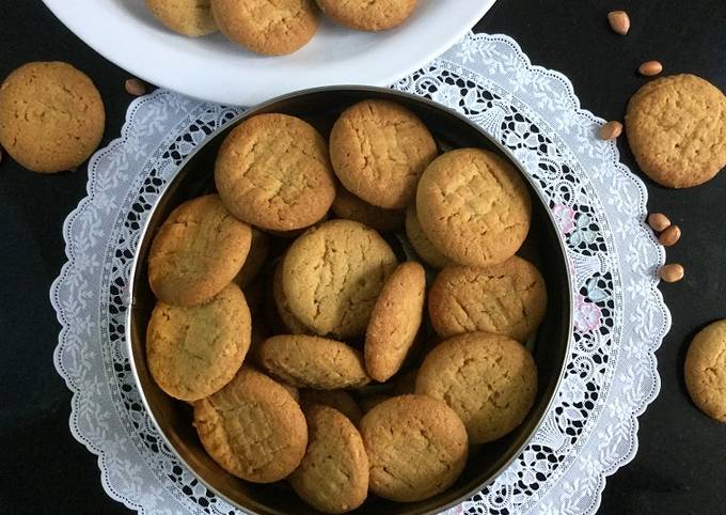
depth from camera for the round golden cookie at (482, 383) roughly 19.4 inches
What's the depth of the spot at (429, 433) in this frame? roughly 18.8 inches
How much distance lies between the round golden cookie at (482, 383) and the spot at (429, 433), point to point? roughly 1.4 inches
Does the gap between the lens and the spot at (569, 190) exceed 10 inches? yes
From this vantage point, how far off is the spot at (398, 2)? roughly 19.4 inches
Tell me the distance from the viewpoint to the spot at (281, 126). roughly 19.3 inches
